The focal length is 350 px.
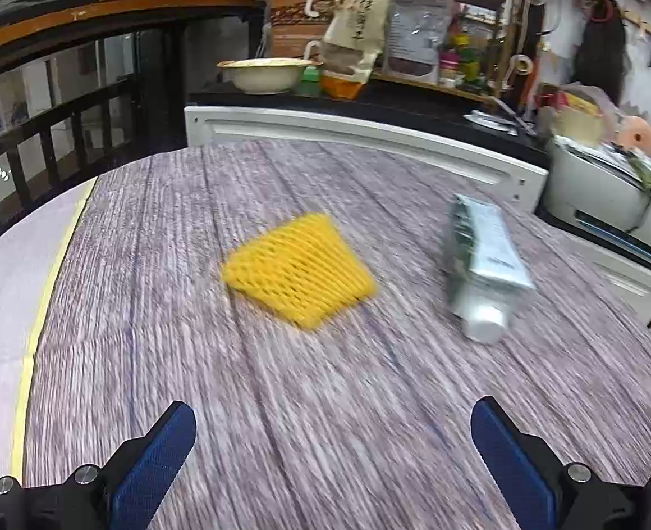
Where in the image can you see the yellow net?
(300, 271)

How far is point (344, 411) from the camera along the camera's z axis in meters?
0.173

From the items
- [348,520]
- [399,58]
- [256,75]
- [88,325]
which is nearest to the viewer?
[348,520]

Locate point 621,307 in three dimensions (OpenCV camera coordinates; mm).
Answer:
(306, 33, 257)

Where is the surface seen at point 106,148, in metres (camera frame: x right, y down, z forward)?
(-0.864, -0.490, 1.119)

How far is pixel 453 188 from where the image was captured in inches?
16.05

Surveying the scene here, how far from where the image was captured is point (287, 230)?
260mm

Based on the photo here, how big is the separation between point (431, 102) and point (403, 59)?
0.135 metres

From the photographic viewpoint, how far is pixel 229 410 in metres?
0.169

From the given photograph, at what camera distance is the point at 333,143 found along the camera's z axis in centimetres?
49.6

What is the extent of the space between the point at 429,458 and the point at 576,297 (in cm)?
22.7

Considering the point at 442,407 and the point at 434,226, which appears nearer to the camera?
the point at 442,407

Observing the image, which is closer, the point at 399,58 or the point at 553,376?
the point at 553,376

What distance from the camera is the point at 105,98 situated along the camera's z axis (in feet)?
3.274

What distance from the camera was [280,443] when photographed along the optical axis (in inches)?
6.15

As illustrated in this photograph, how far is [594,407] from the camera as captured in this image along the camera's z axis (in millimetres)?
171

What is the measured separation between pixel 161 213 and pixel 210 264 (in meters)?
0.112

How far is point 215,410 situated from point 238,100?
68.3cm
